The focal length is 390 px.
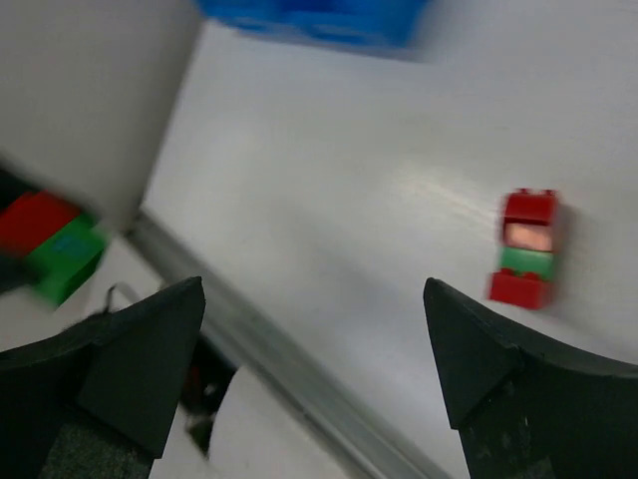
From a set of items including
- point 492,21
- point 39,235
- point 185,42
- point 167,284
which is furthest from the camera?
point 185,42

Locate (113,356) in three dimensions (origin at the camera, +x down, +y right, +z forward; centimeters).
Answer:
(2.7, -4.8, 8.7)

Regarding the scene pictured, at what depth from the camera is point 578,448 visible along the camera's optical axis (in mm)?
60

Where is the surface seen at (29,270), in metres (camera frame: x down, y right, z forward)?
(0.015, -0.130, 0.168)

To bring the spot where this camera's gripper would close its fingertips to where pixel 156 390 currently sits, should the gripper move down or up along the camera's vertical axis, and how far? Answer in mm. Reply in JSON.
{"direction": "down", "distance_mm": 24}

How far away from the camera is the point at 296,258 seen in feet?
1.46

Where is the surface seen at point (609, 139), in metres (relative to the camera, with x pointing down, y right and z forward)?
(-0.071, 0.205, 0.280)

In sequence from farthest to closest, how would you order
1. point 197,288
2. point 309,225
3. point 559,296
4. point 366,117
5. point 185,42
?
point 185,42 > point 309,225 > point 366,117 > point 559,296 > point 197,288

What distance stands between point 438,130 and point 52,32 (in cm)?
53.2

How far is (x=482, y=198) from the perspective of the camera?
330mm

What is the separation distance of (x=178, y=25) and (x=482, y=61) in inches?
20.14

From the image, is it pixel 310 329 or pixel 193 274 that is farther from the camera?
pixel 193 274

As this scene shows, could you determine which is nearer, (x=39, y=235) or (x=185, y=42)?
(x=39, y=235)

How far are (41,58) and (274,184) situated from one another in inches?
14.73

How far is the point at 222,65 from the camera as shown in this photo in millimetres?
561

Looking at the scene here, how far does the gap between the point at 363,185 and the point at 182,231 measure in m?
0.31

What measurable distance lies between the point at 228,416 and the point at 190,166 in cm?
35.2

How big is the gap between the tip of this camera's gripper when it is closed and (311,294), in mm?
282

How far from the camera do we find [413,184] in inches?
14.50

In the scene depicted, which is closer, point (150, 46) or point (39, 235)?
point (39, 235)

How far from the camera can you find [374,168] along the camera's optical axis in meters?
0.40

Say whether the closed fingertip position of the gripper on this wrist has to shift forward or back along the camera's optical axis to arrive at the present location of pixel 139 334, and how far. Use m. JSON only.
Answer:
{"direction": "back", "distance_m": 0.050}

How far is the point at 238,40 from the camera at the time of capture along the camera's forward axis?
0.54m

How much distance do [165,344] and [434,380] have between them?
0.28 meters

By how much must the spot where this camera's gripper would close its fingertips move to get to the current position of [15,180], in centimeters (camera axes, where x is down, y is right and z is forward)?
(-4.8, -15.2, 4.6)

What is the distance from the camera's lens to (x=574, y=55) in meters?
0.30

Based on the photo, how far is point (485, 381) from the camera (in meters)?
0.09
